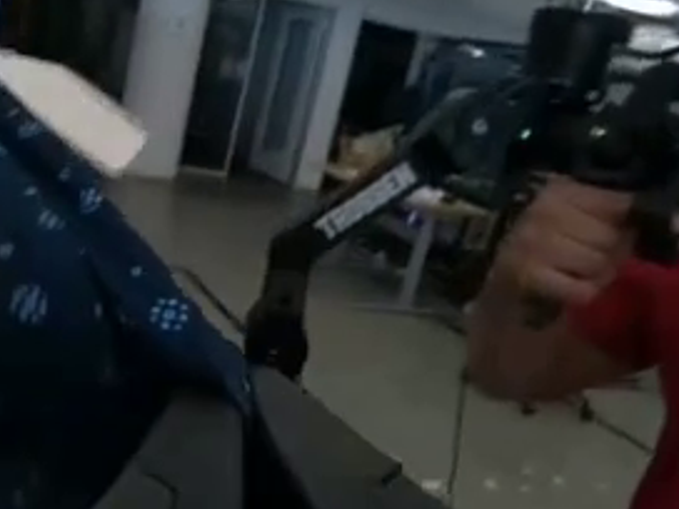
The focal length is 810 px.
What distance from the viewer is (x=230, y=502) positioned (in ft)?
0.224

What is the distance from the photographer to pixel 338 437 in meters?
0.085

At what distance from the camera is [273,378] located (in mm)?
103

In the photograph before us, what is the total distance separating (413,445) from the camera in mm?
3451

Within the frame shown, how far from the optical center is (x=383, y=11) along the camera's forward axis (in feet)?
18.828

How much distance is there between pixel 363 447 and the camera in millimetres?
82

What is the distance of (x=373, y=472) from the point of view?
2.99 inches

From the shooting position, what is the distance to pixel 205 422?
3.38 inches
